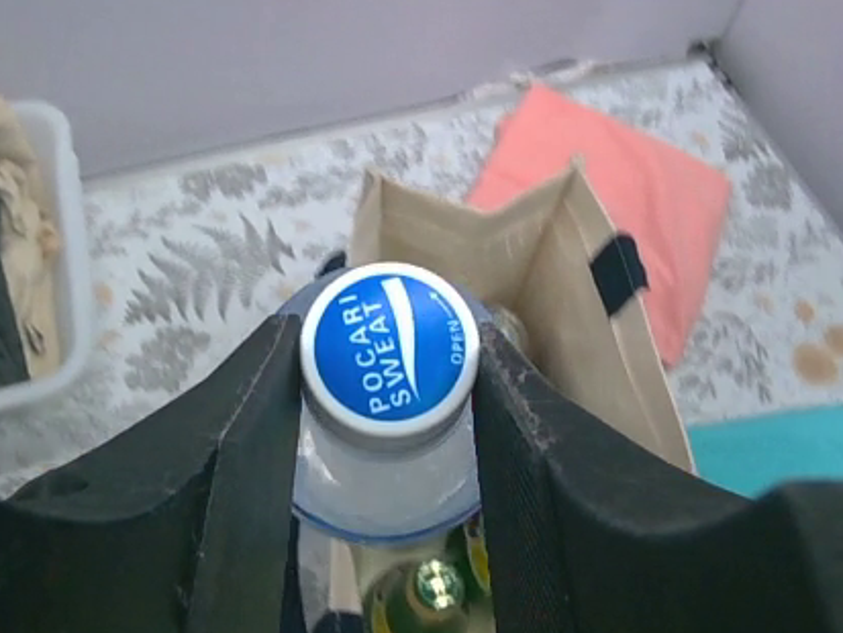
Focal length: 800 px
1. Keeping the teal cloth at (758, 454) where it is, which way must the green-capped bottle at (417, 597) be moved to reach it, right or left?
right
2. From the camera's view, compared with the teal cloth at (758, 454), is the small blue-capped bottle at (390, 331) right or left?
left
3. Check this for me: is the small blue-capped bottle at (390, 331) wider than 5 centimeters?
no
